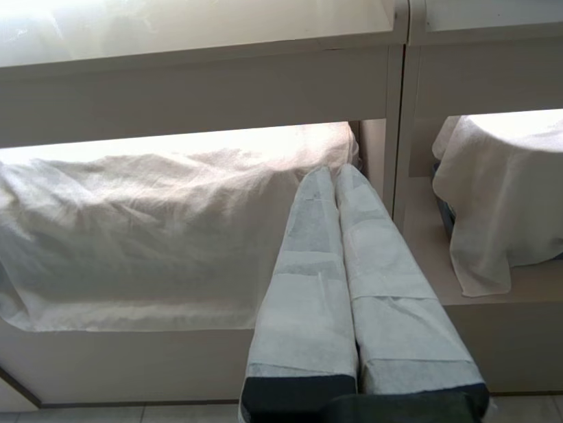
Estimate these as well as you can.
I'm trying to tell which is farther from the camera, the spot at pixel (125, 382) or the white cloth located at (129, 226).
The spot at pixel (125, 382)
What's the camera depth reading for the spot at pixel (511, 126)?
Roughly 69.0 centimeters
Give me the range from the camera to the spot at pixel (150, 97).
Roughly 49.0 centimeters
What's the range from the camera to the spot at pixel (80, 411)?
Roughly 111.7 centimeters
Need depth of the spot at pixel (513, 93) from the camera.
Roughly 47.5 centimeters
